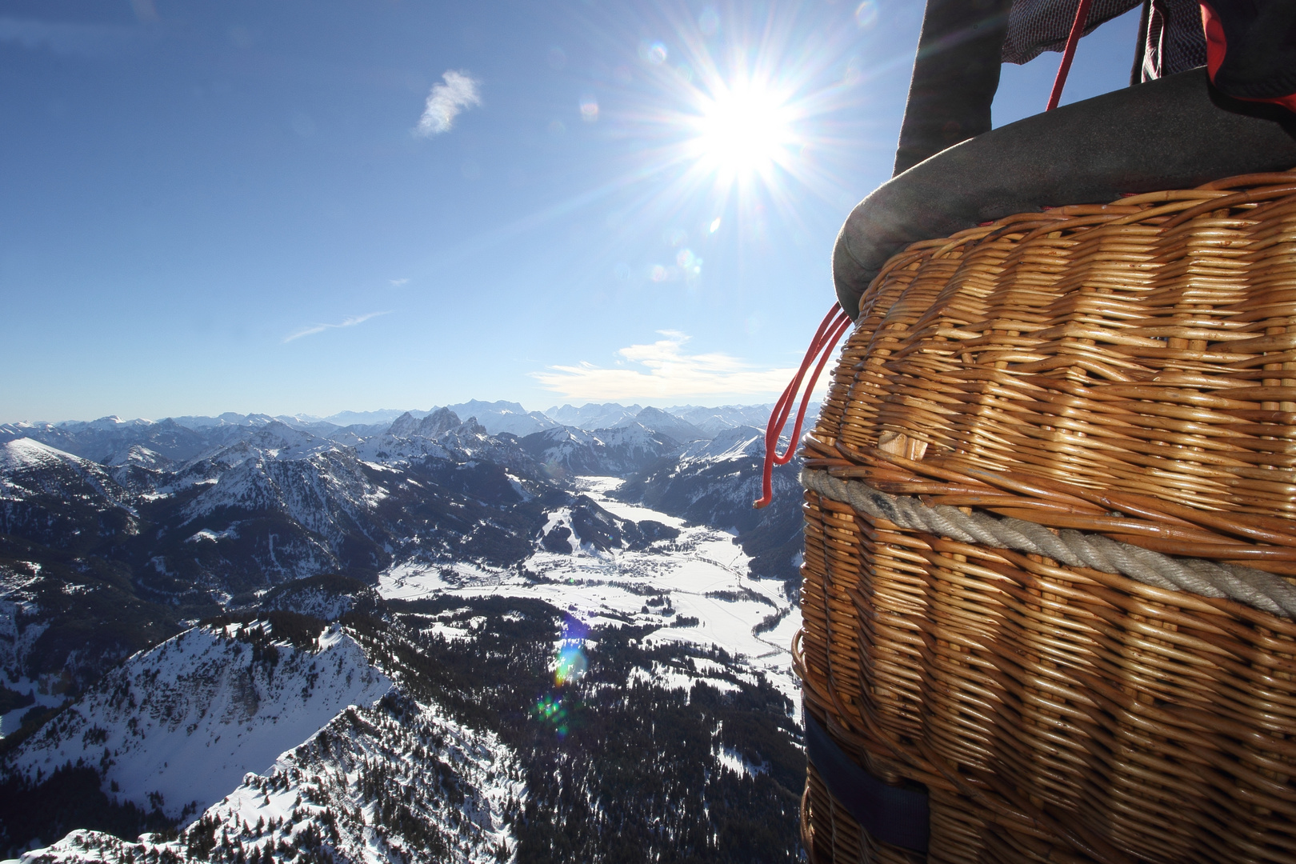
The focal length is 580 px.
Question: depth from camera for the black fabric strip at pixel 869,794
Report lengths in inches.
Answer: about 28.9 in

